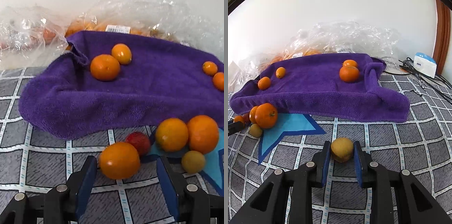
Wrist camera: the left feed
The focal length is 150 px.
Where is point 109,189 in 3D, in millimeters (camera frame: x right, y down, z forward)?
(-3, 64, 111)

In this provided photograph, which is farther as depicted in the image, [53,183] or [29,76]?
[29,76]

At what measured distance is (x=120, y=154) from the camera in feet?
0.359

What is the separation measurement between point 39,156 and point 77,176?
2.31 inches

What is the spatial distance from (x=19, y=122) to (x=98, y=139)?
9.2cm

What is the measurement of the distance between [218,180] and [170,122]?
0.088 m

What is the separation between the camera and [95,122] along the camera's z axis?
13.9cm

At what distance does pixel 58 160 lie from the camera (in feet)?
0.405

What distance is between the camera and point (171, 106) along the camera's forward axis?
14.1 centimetres

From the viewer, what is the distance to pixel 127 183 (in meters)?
0.115

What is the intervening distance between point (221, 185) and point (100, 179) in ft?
0.419

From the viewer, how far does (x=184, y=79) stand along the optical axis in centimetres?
23.6

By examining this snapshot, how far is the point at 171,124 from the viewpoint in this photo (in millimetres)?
131

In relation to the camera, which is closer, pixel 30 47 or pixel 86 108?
pixel 86 108

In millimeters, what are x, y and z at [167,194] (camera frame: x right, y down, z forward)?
(32, 49, 74)

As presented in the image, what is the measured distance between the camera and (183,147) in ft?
0.455

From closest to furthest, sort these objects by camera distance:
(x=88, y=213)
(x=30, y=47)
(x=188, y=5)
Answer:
(x=88, y=213)
(x=30, y=47)
(x=188, y=5)

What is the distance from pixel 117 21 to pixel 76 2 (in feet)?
0.487

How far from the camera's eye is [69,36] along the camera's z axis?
0.246 m

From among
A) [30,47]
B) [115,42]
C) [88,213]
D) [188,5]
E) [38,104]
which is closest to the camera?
[88,213]

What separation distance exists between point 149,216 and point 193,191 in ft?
0.176

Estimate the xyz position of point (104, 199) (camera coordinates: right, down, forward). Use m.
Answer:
(-0.007, 0.070, 0.105)

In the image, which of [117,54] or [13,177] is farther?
[117,54]
